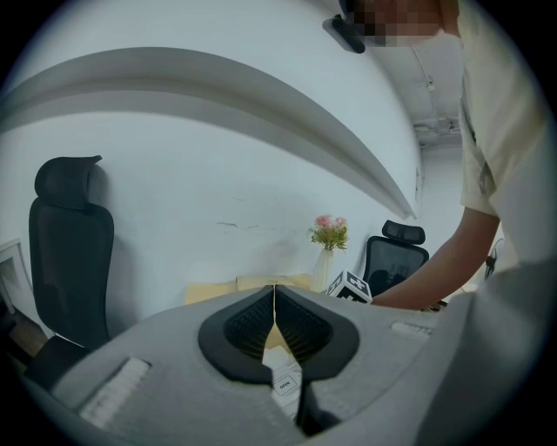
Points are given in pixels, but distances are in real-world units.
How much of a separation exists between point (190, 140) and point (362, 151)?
2.696 feet

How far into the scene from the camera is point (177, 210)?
38.1 cm

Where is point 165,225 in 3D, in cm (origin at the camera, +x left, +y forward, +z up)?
(38.4, 36.9, -1.2)

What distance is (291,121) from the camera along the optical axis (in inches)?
20.21

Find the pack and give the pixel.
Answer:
(284,382)

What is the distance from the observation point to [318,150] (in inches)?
24.09

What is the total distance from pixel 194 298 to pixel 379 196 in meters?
1.52

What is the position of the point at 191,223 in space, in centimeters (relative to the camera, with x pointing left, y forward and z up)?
(30.2, 41.2, -0.6)

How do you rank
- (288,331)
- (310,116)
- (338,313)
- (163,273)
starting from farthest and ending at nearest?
(310,116) → (163,273) → (288,331) → (338,313)

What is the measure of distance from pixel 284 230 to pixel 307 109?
52.4 cm

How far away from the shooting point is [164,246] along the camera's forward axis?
0.37m

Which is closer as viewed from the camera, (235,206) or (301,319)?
(301,319)

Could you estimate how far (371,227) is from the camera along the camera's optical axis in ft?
3.45

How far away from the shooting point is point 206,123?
366 mm

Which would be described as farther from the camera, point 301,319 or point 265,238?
point 265,238

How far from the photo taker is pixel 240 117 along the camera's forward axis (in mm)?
414

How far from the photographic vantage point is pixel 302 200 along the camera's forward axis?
0.62 m

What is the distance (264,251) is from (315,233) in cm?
23.3
